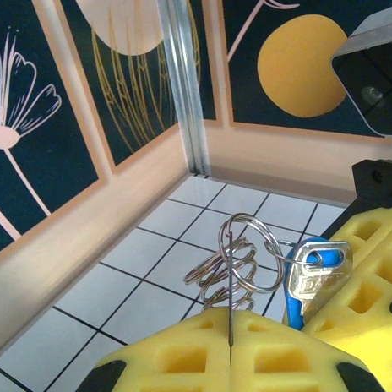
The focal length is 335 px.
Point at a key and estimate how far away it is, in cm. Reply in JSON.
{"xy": [317, 278], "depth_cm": 11.2}
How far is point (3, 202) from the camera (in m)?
0.445
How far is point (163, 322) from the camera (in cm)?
46.9
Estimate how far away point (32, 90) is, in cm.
44.9
